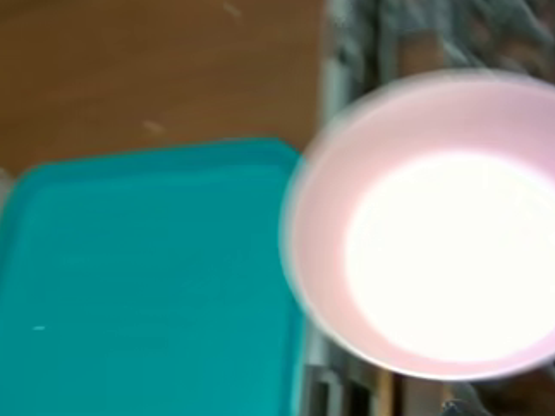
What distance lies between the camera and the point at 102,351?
1.325ft

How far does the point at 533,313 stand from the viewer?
0.721 feet

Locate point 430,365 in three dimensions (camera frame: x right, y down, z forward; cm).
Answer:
(5.3, 5.6, 21.0)

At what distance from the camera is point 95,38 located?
22.14 inches

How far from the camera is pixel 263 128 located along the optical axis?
1.435 feet

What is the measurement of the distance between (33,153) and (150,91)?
5.54 inches

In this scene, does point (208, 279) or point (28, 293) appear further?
point (28, 293)

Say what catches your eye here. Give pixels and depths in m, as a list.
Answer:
- wide bowl [464, 227]: 0.244 m
- teal tray [117, 313]: 0.413 m

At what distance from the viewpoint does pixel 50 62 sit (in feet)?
1.89

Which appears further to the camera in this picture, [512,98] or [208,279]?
[208,279]

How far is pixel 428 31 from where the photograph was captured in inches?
15.85

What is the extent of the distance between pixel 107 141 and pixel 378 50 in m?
0.25

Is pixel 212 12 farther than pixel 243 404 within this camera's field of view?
Yes

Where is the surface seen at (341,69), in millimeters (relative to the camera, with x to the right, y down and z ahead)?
(31, -73, 308)

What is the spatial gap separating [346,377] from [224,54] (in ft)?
1.01

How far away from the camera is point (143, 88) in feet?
1.65

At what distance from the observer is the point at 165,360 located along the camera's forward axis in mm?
384

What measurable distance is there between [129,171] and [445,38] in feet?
0.83
